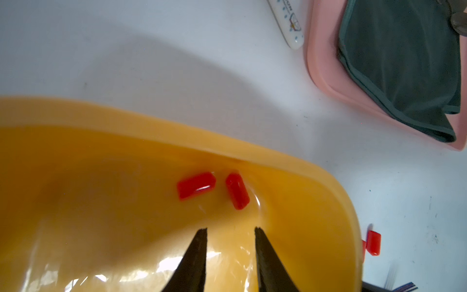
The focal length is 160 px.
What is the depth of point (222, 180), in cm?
11.7
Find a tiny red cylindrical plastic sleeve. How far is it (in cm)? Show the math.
Pixel: (234, 181)
Endpoints: (231, 173), (243, 207)
Size in the image = sqrt((243 - 231)^2 + (207 - 173)^2) = 36 px
Actual size ≈ 2.5 cm
Distance from the camera = focal length * actual size / size in the image = 160 * 2.5 / 36 = 11.1 cm
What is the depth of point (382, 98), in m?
0.18
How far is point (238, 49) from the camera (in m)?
0.12
